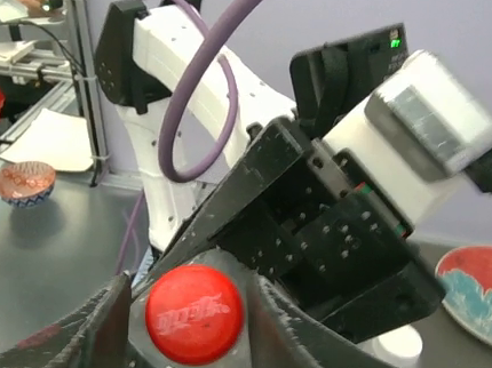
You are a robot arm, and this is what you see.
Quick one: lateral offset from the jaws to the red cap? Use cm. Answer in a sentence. The lateral move that lines the hand up with the red cap is 0.2 centimeters right.
